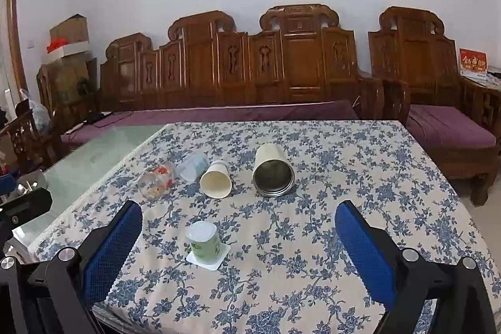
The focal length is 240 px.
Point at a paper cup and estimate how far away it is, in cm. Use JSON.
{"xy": [214, 181], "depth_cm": 53.4}
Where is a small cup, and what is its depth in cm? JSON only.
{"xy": [203, 238], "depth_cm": 35.1}
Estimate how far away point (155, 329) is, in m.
0.26
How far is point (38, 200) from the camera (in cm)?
12.3
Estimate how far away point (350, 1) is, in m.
1.28
